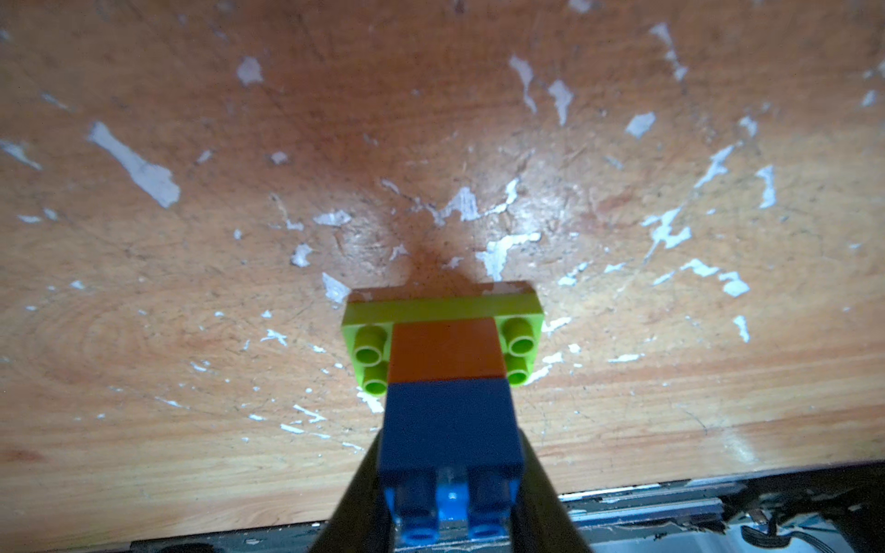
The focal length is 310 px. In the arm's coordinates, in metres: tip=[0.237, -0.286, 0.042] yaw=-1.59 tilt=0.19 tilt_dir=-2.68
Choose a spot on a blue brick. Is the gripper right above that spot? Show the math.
Blue brick: pixel (448, 426)
Spot straight below the gripper: (439, 357)
Error right in the picture ≈ 0.000 m
Error up in the picture ≈ 0.026 m, after correcting for the viewing angle (in raw pixels, the point is below the landing spot)
Picture right, in the arm's axes = (cos(yaw), sin(yaw)) = (cos(-1.59), sin(-1.59)) = (-0.019, -1.000)
Picture up, in the arm's axes = (-sin(yaw), cos(yaw)) = (1.000, -0.019)
Move = error right × picture right + error up × picture up = 0.000 × (-0.019, -1.000) + 0.026 × (1.000, -0.019) = (0.026, 0.000) m
Goal = tip + move = (0.237, -0.286) + (0.026, 0.000) = (0.263, -0.286) m
Length of the move = √(0.026² + 0.000²) = 0.026 m
Lined up (within 0.02 m)? 0.026 ≥ 0.02, so no
